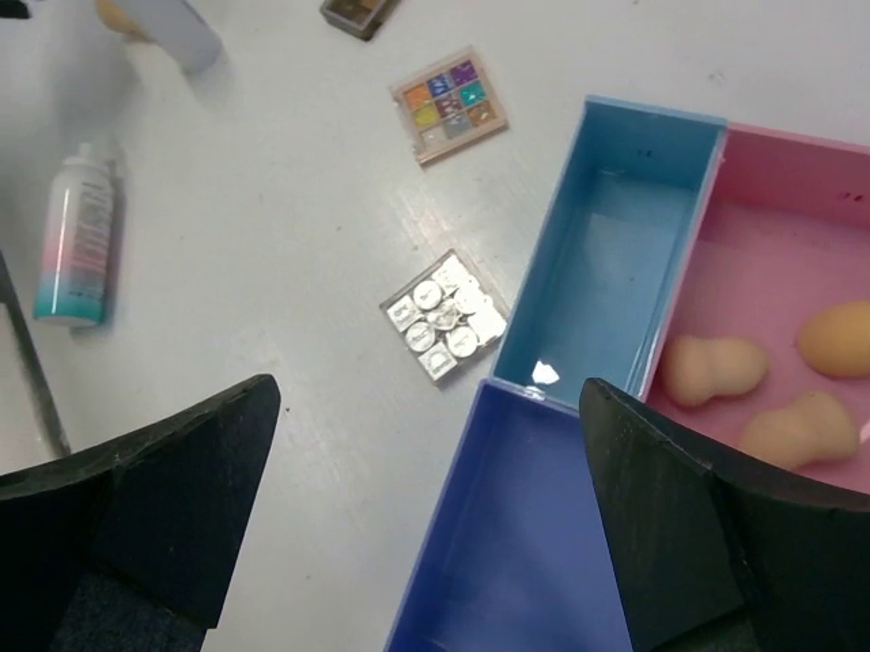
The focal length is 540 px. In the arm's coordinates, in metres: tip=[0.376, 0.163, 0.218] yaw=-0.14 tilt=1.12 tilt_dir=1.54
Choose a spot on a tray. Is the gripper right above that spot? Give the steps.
Tray: pixel (593, 306)
Going straight down, the gripper lands at: (509, 424)
Error right in the picture ≈ 0.055 m
Error up in the picture ≈ 0.073 m
Picture right, in the arm's axes = (cos(yaw), sin(yaw)) = (cos(-0.14), sin(-0.14)) = (0.990, -0.140)
Picture up, in the arm's axes = (-sin(yaw), cos(yaw)) = (0.140, 0.990)
Move = error right · picture right + error up · picture up = 0.055 · (0.990, -0.140) + 0.073 · (0.140, 0.990) = (0.065, 0.065) m
New position = tip + move = (0.376, 0.163) + (0.065, 0.065) = (0.441, 0.228) m
Length of the move = √(0.065² + 0.065²) = 0.092 m
Lined up (within 0.02 m)? 0.092 ≥ 0.02, so no
